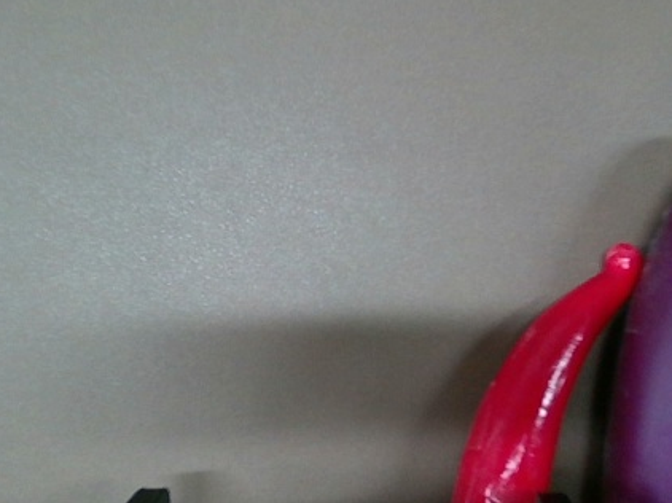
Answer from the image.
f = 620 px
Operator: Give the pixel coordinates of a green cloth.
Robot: Not in the image.
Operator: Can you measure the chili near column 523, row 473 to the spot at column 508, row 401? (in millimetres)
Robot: 17 mm.
